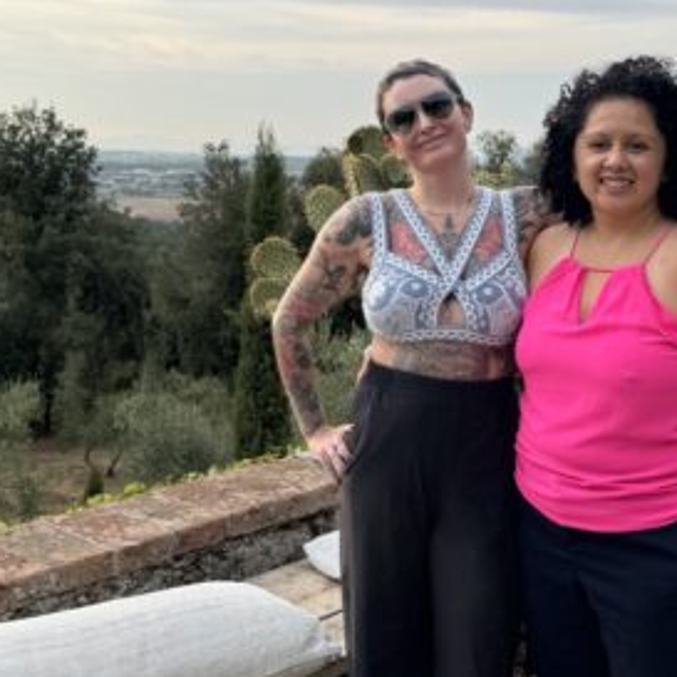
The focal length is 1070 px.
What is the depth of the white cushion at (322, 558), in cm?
332.8
